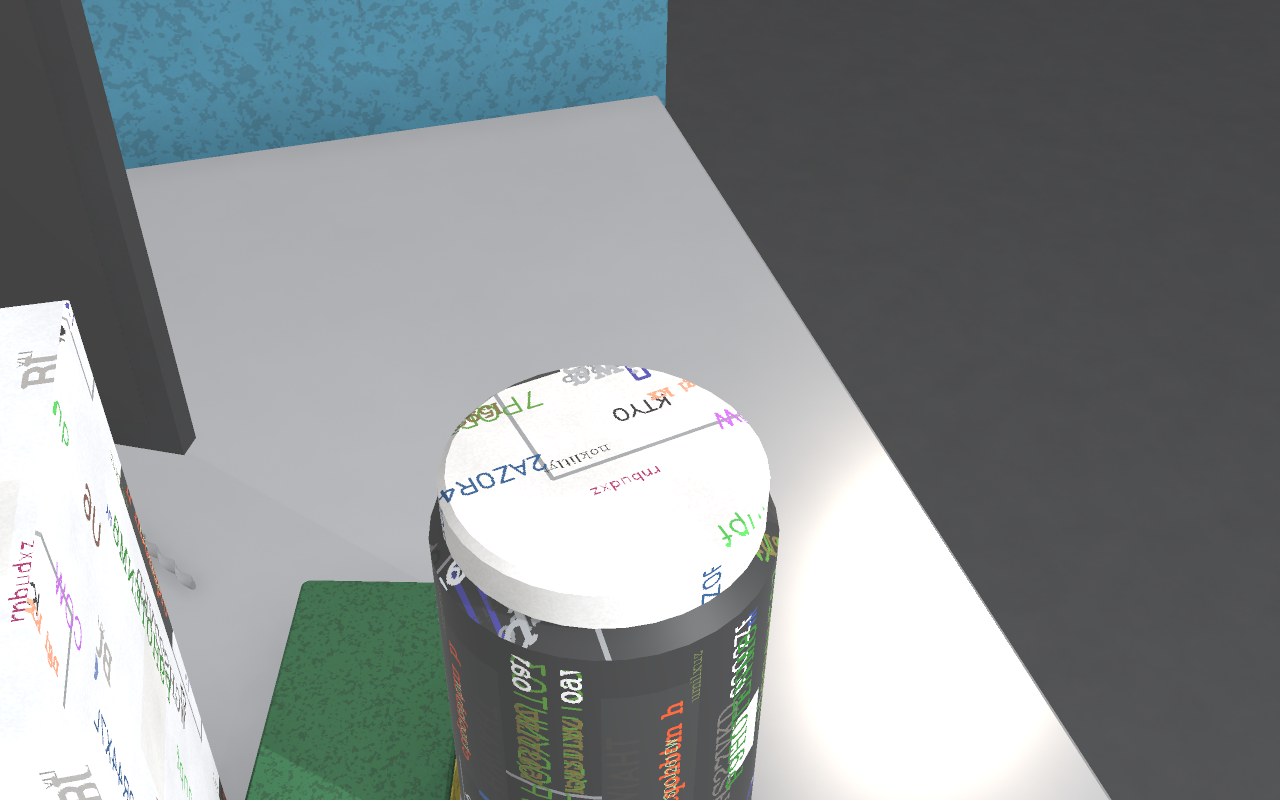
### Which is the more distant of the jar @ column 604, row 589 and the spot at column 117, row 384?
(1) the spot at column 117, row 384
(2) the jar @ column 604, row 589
(1) the spot at column 117, row 384

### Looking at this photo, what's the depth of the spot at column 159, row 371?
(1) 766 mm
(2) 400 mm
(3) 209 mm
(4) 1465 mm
(2) 400 mm

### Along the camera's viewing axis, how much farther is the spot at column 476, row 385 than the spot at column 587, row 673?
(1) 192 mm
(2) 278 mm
(2) 278 mm

